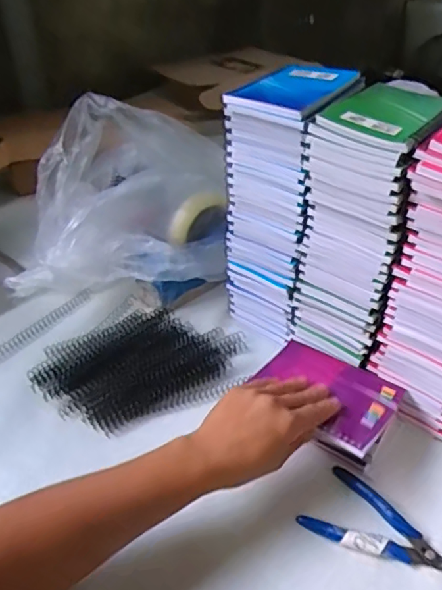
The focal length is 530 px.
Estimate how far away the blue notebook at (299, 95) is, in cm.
50.9
